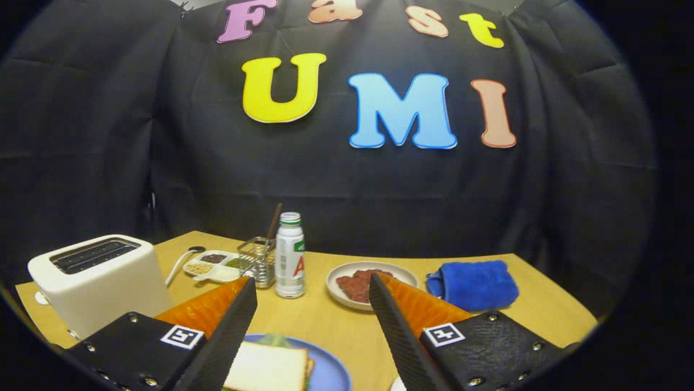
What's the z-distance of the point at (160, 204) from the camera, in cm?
The point at (160, 204) is at a depth of 80.8 cm.
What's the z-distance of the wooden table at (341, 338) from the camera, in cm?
The wooden table at (341, 338) is at a depth of 31.1 cm.
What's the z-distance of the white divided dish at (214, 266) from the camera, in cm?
The white divided dish at (214, 266) is at a depth of 48.3 cm.
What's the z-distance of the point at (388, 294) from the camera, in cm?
The point at (388, 294) is at a depth of 11.9 cm.
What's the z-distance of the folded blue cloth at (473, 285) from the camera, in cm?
The folded blue cloth at (473, 285) is at a depth of 36.3 cm.
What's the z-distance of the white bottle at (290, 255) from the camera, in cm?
The white bottle at (290, 255) is at a depth of 42.0 cm.
